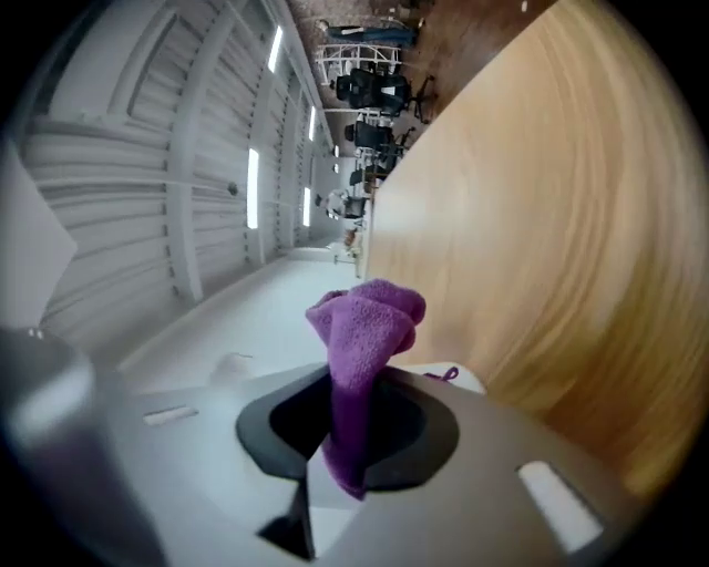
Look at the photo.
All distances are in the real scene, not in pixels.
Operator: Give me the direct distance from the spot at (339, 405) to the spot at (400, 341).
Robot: 4.9 centimeters.
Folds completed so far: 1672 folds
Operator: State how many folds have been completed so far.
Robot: 1672 folds have been completed so far.
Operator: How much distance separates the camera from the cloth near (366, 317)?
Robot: 8.9 centimeters.
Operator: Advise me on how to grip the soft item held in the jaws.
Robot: Pinch a fold firmly
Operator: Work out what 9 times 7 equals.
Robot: 9 times 7 equals 63.
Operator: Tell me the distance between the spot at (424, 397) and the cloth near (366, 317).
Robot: 4.8 centimeters.
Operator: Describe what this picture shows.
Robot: A gripper holds a bunched purple cloth beside a wooden surface, in a large room with office chairs and a white ceiling with bright lights.
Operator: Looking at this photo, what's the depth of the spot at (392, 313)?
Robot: 8.9 centimeters.
